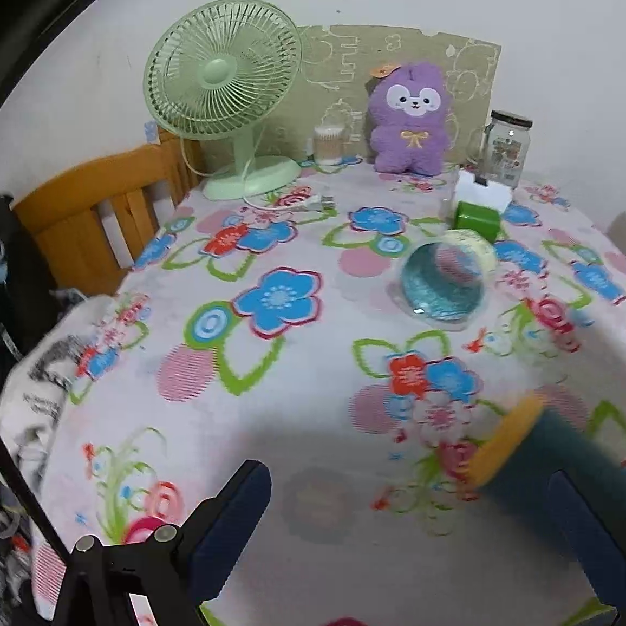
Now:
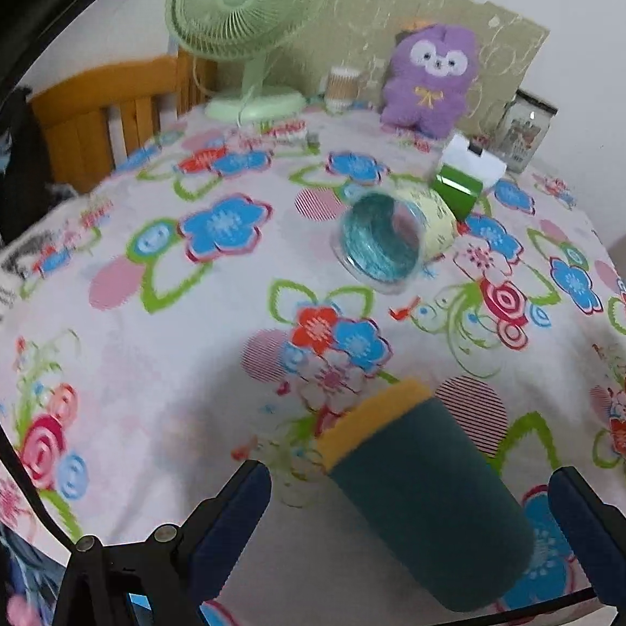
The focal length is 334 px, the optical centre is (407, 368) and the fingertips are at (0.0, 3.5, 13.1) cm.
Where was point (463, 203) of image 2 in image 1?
[489, 234]
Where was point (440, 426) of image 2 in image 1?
[561, 427]
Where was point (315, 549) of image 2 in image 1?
[471, 566]
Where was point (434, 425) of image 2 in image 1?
[556, 428]
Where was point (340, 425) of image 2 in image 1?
[484, 450]
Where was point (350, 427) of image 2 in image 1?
[495, 449]
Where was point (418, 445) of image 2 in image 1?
[550, 447]
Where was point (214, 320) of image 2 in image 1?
[309, 389]
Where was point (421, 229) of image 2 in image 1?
[474, 267]
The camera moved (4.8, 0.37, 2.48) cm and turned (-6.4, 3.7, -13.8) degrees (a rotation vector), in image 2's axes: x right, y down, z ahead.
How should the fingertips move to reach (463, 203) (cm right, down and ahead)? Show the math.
Same point in image 1: (489, 234)
Lens distortion: too large to triangulate
Estimated depth ~ 29.8 cm
Right of the camera ~ 5.5 cm
Down from the camera ~ -16.3 cm
Offset = (right, down, depth) - fingertips = (5.5, -16.3, 29.8) - (0.0, 3.5, 13.1) = (5.5, -19.8, 16.7) cm
Would the fingertips close on that exact spot? no
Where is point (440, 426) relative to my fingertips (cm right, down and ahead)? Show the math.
Same point in image 1: (561, 427)
Lens distortion: too large to triangulate
Estimated depth ~ 13.6 cm
Right of the camera = (x - centre x) * depth / focal length = (440 - 407) * 13.6 / 334 = 1.3 cm
Down from the camera = (y - centre y) * depth / focal length = (426 - 368) * 13.6 / 334 = 2.4 cm
Offset = (right, down, depth) - fingertips = (1.3, 2.4, 13.6) - (0.0, 3.5, 13.1) = (1.3, -1.1, 0.5) cm
Would the fingertips close on that exact spot? maybe
